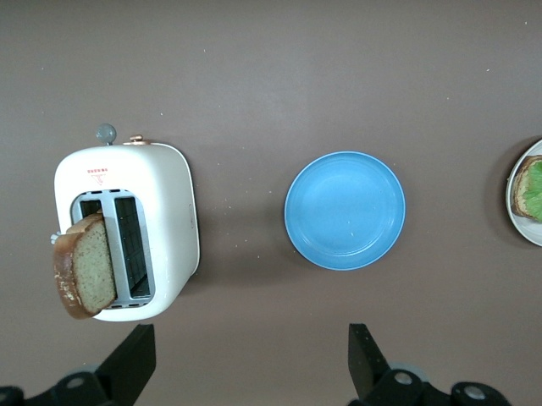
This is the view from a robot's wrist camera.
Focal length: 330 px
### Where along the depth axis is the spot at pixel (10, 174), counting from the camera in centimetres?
~54.0 centimetres

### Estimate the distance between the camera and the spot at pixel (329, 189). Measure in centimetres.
~54.6 centimetres

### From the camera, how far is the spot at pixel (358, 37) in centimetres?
~51.2 centimetres

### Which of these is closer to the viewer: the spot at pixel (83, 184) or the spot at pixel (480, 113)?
the spot at pixel (83, 184)

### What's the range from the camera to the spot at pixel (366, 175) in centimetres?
~54.0 centimetres

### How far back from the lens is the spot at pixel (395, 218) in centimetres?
~54.6 centimetres

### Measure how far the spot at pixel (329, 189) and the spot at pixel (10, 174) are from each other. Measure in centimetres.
~53.1 centimetres

